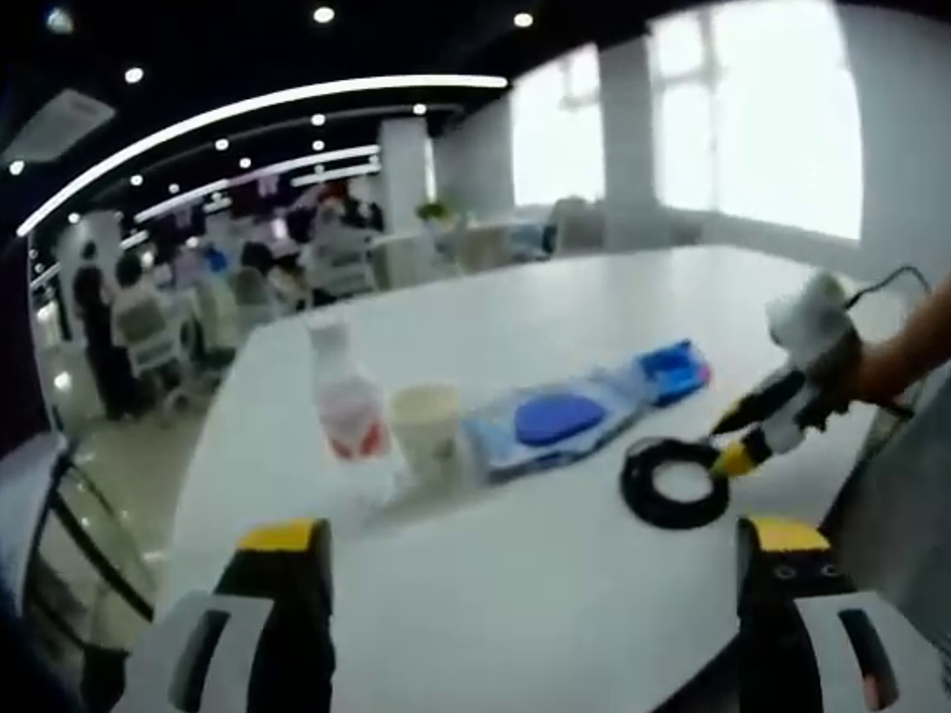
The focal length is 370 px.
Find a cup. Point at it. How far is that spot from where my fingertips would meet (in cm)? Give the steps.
Where the fingertips would meet: pixel (521, 512), depth ≈ 12.4 cm
Cup: pixel (427, 408), depth ≈ 32.3 cm
Forward = object depth − fingertip depth = 32.3 − 12.4 = 19.9 cm
Right of the fingertips ≈ -8.8 cm
Down from the fingertips ≈ -1.5 cm
Total distance = √(forward² + right² + down²) = √(19.9² + (-8.8)² + (-1.5)²) = 21.8 cm
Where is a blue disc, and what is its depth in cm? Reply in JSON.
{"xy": [554, 417], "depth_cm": 41.6}
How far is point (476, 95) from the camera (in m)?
4.529
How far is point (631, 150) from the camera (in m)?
2.761
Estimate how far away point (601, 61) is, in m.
2.560
